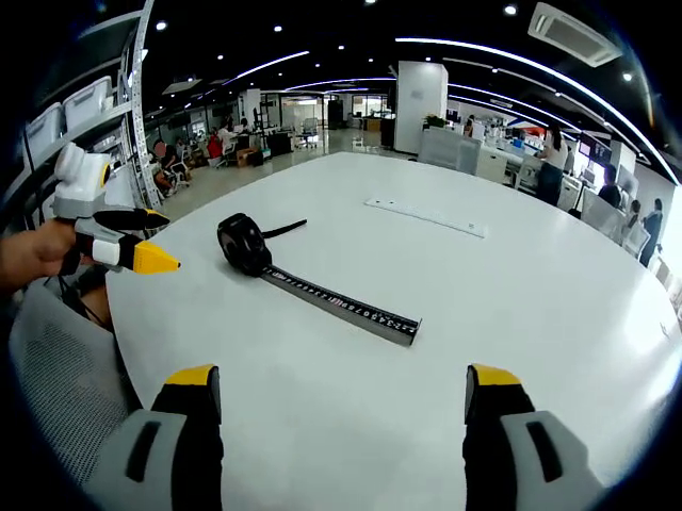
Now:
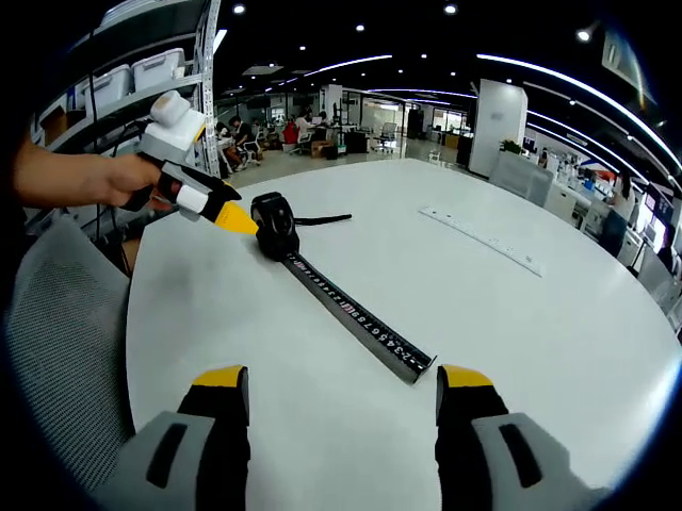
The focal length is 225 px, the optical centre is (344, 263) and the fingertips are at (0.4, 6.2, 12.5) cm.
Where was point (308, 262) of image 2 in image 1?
[285, 271]
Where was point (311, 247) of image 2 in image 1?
[279, 257]
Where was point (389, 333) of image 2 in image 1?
[378, 312]
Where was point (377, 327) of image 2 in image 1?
[366, 310]
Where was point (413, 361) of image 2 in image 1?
[404, 328]
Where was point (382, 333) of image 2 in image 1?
[372, 314]
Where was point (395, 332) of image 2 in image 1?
[382, 310]
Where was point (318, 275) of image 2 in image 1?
[298, 280]
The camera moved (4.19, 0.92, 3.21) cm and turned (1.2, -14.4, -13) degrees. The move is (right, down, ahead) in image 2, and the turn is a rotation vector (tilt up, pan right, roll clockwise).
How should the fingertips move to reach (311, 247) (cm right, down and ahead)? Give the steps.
Same point in image 1: (279, 257)
Lens distortion: small
Corrected for the turn = (279, 257) rotated by (-1.2, 14.4, 13) degrees = (339, 254)
Disparity in x = 339 - 311 = 28 px
Pixels from centre = 339 - 344 = -5 px
Depth = (focal length × move right - pixels from centre × move ahead) / disparity = (225 × 4.19 - (-5) × 3.21) / 28 = (942.75 - (-16.05)) / 28 = 958.8 / 28 = 34.2 cm
Right of the camera = (x - centre x) × depth / focal length = (311 - 344) × 34.2 / 225 = -5.0 cm
Down from the camera = (y - centre y) × depth / focal length = (247 - 263) × 34.2 / 225 = -2.4 cm
From the fingertips = (right, down, depth) - fingertips = (-5.0, -2.4, 34.2) - (0.4, 6.2, 12.5) = (-5.4, -8.6, 21.7) cm
Would closing now pinch that exact spot? no
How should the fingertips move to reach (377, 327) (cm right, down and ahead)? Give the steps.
Same point in image 1: (366, 310)
Lens distortion: small
Corrected for the turn = (366, 310) rotated by (-1.2, 14.4, 13) degrees = (413, 328)
Disparity in x = 413 - 377 = 36 px
Pixels from centre = 413 - 344 = 69 px
Depth = (focal length × move right - pixels from centre × move ahead) / disparity = (225 × 4.19 - 69 × 3.21) / 36 = (942.75 - 221.49) / 36 = 721.26 / 36 = 20.0 cm
Right of the camera ≈ 3.0 cm
Down from the camera ≈ 5.9 cm
From the fingertips = (right, down, depth) - fingertips = (3.0, 5.9, 20.0) - (0.4, 6.2, 12.5) = (2.6, -0.3, 7.5) cm
Would closing now pinch that exact spot? no
